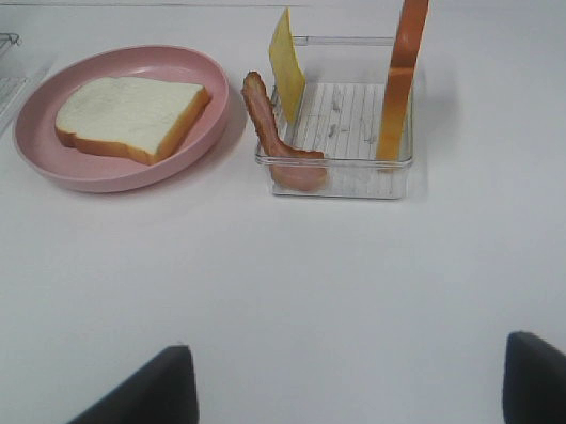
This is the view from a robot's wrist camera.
Would you mind estimating how wide the bread near (x=136, y=118) is? No need to be exact.
13 cm.
The plate near (x=75, y=170) and the bread near (x=136, y=118): distance? No need to be exact.
7 cm.
